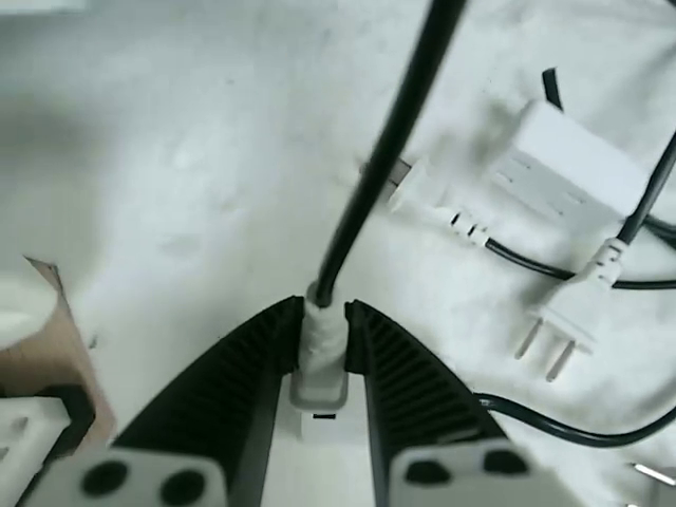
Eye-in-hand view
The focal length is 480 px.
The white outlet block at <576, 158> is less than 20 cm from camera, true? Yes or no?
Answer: yes
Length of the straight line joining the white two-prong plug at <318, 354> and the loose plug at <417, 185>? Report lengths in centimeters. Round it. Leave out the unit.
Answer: 8
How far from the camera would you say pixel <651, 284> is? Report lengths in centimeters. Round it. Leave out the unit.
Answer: 17
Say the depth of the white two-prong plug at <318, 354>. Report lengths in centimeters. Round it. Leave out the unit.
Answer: 12
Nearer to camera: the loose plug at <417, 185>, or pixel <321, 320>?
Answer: pixel <321, 320>
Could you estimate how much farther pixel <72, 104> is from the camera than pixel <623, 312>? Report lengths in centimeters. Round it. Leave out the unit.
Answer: 3
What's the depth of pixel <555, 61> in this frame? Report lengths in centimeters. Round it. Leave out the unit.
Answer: 21
